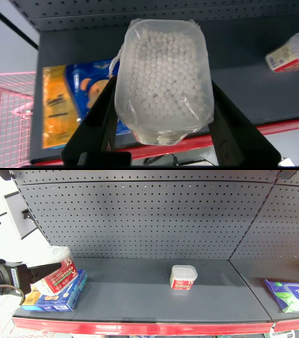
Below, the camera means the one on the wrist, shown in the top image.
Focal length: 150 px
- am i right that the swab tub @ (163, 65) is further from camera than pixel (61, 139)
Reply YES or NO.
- NO
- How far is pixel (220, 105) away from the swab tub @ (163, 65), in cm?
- About 4.7 cm
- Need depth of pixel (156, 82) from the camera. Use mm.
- About 103 mm
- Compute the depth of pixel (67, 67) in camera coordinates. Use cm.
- About 28.8 cm
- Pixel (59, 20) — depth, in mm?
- About 345 mm
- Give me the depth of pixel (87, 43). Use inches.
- About 14.4 in
